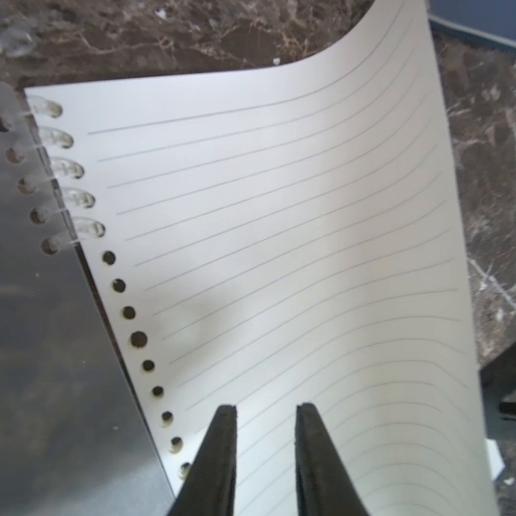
How much left-right adjustment before the fingers are lined up with the small white notebook at pixel (x=269, y=183), in cm? Answer in a sentence.
Answer: The TCP must translate sideways to align with the small white notebook at pixel (x=269, y=183), by 0.2 centimeters right.
Advance the TCP 10 centimeters along its approach direction: would it remain short of the small white notebook at pixel (x=269, y=183)?
Answer: no
